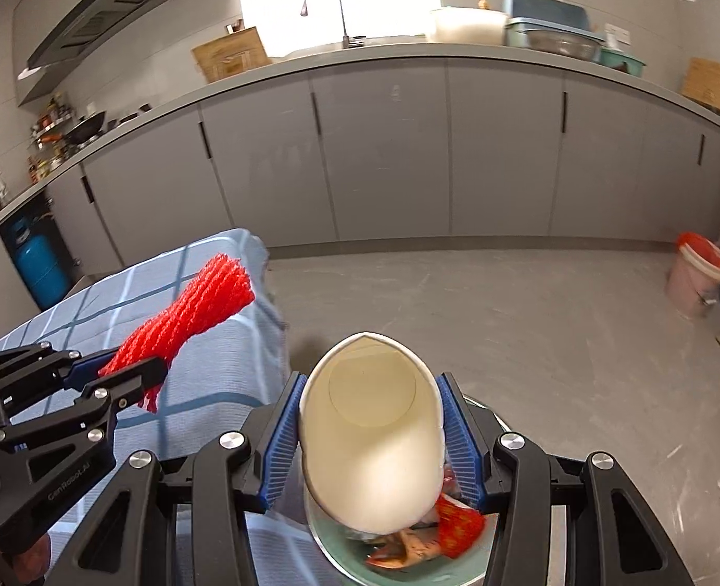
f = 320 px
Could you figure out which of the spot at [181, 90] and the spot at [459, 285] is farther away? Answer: spot at [181, 90]
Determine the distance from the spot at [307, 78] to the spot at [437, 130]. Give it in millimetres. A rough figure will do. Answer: 446
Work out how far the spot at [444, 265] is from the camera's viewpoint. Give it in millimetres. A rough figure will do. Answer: 1150
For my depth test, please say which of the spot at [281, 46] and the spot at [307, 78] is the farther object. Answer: spot at [281, 46]
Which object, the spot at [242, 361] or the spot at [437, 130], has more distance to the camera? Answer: spot at [437, 130]
